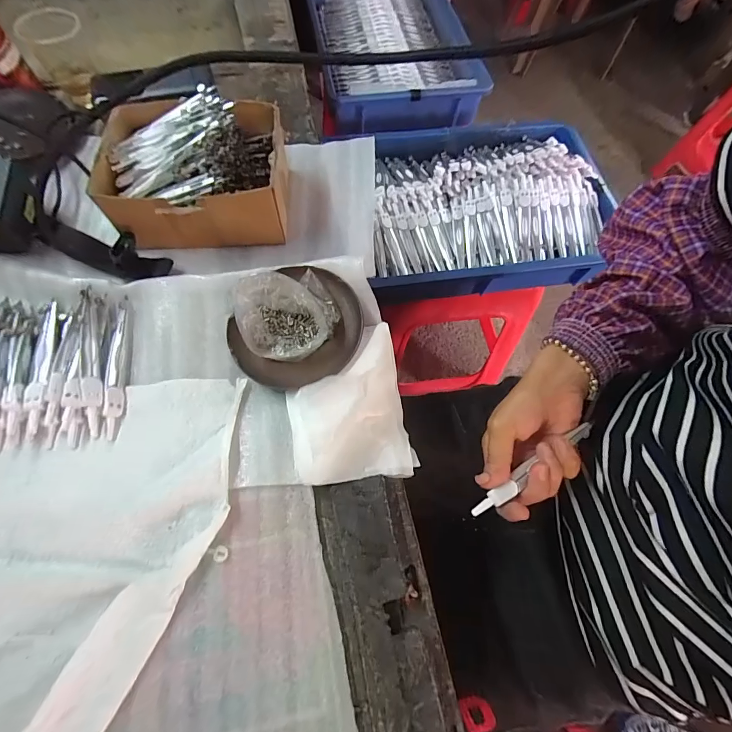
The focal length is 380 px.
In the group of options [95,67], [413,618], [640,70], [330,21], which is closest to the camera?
[413,618]

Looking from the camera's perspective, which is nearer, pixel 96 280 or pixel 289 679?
pixel 289 679

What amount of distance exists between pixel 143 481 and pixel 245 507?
0.259ft

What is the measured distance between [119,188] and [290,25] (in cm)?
40.6

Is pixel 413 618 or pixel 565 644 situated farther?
pixel 565 644

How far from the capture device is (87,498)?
0.912ft

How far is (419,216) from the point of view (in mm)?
540

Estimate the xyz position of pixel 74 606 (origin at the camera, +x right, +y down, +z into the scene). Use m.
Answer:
(-0.194, 0.160, 0.251)

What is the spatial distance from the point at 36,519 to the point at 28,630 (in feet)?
0.228

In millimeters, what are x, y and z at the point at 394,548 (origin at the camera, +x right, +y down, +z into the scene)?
(20, 127, 262)

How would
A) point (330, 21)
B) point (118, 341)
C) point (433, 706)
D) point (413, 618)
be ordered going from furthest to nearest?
point (330, 21) → point (118, 341) → point (413, 618) → point (433, 706)

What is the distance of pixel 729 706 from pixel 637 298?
1.023ft

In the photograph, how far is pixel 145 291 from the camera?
0.343 m

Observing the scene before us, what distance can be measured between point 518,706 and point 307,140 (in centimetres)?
62.4

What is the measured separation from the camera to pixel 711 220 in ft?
0.982

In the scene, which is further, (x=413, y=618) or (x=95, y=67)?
(x=95, y=67)

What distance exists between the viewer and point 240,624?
0.836 feet

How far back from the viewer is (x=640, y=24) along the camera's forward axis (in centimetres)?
142.1

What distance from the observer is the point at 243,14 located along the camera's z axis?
0.539 m

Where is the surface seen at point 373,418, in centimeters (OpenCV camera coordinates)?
(0.6, 4.4, 31.5)

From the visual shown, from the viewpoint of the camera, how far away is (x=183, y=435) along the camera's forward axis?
29.8 cm

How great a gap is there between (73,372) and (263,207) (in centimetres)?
20.9

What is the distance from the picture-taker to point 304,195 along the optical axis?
426mm
